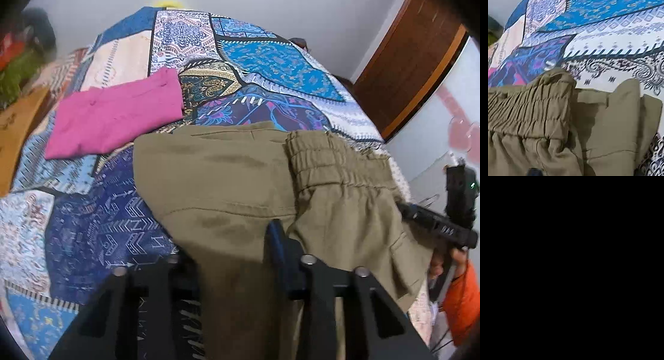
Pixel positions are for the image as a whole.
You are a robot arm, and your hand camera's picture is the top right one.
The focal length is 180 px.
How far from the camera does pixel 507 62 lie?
295 millimetres

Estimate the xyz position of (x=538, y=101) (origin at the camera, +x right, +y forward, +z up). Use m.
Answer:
(-0.031, 0.147, -0.010)

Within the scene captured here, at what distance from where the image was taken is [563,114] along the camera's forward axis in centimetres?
13.1

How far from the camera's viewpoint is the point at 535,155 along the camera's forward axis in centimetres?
12.1

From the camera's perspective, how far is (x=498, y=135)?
0.145m

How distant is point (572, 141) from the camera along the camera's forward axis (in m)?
0.123

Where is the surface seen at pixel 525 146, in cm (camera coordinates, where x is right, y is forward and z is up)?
(-3.8, 12.9, -4.2)

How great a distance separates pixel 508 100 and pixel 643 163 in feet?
0.434

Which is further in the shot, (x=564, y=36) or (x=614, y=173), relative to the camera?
(x=564, y=36)

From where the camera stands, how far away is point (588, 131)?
13.3 cm

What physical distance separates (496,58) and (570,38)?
453mm

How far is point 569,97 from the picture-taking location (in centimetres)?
14.2

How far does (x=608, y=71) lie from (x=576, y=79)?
0.118 ft

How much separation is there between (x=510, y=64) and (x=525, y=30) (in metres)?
0.343

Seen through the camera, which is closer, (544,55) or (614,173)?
(614,173)

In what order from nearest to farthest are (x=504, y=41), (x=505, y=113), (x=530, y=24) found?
(x=505, y=113) → (x=530, y=24) → (x=504, y=41)

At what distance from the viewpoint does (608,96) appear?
0.150 m
